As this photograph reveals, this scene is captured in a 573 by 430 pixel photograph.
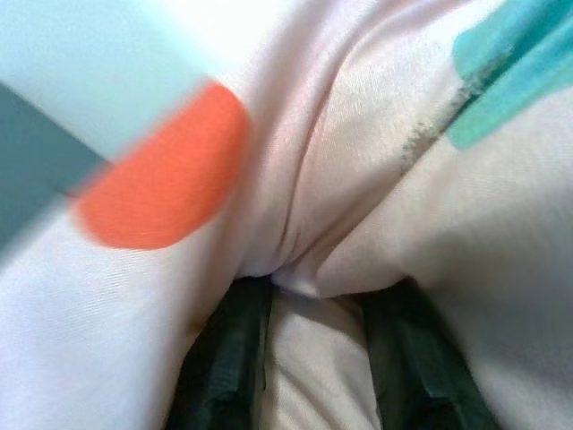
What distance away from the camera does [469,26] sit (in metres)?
0.064

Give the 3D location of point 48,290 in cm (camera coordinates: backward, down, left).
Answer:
(-6.0, 1.2, 4.0)

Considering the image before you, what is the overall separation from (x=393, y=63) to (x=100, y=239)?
6.1cm

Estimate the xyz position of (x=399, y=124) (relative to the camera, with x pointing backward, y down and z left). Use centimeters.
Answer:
(-6.6, -1.7, -2.0)

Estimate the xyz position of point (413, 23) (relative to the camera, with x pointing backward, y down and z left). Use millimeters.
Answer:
(-72, -38, -24)

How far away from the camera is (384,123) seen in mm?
67

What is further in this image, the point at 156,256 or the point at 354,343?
the point at 354,343

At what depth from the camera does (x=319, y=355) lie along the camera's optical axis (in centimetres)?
8.7

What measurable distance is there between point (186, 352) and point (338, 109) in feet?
0.174

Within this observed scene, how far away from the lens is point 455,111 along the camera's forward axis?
0.063 m

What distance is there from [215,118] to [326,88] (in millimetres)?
24

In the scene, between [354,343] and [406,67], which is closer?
[406,67]

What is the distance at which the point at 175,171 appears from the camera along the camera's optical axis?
61mm

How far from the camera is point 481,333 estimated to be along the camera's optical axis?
6.8 centimetres

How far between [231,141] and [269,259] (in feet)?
0.098

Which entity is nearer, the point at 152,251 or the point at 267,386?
the point at 152,251

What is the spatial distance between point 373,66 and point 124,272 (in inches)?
2.31

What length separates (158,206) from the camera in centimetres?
6.0

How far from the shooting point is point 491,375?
0.218 ft

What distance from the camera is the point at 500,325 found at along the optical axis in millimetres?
65

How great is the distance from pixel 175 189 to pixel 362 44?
4.7cm
